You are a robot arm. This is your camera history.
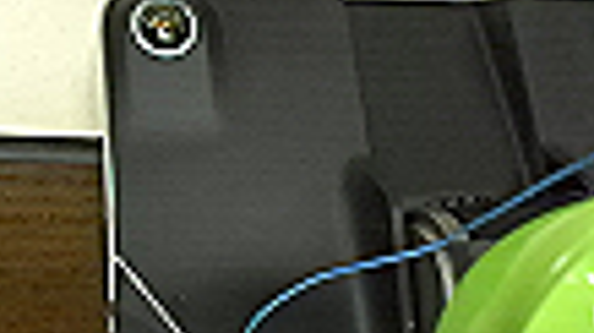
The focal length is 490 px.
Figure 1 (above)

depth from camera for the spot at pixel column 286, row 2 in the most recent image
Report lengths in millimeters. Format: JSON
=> {"answer_mm": 481}
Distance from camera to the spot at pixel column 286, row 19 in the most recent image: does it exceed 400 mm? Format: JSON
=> {"answer": true}
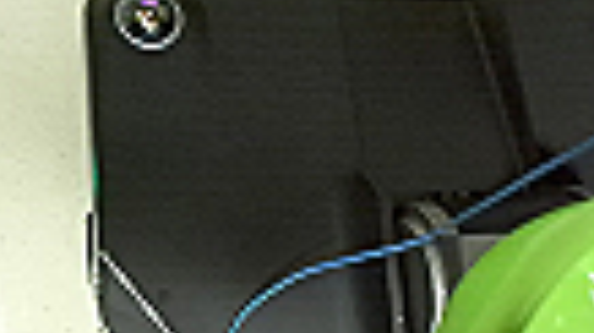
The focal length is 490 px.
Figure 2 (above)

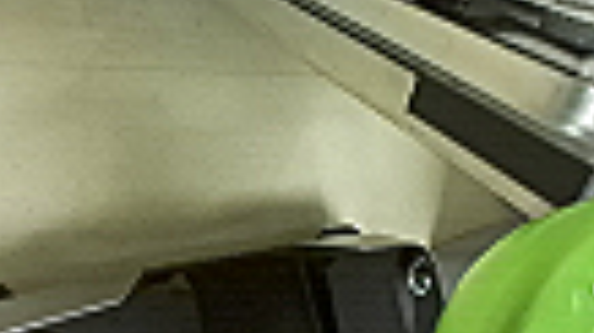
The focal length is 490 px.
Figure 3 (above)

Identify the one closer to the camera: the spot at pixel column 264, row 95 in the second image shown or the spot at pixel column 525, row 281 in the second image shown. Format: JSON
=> {"answer": "spot at pixel column 525, row 281 in the second image shown"}
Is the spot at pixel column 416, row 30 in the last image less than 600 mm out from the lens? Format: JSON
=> {"answer": true}
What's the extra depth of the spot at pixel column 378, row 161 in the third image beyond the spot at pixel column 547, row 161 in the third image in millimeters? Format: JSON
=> {"answer_mm": 860}
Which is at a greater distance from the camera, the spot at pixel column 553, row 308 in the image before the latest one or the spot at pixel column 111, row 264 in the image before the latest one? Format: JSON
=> {"answer": "spot at pixel column 111, row 264 in the image before the latest one"}
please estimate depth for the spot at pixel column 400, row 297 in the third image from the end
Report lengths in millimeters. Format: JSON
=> {"answer_mm": 377}
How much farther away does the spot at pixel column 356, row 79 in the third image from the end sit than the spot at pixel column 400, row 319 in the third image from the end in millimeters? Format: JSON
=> {"answer_mm": 97}
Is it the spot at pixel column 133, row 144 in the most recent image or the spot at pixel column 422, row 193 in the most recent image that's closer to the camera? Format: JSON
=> {"answer": "spot at pixel column 133, row 144 in the most recent image"}
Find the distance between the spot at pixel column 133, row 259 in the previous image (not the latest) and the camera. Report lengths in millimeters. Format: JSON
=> {"answer_mm": 391}
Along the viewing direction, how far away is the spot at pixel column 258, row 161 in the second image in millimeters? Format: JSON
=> {"answer_mm": 424}
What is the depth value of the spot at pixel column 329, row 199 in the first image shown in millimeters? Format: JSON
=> {"answer_mm": 431}
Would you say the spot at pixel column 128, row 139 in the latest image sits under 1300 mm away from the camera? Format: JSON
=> {"answer": true}
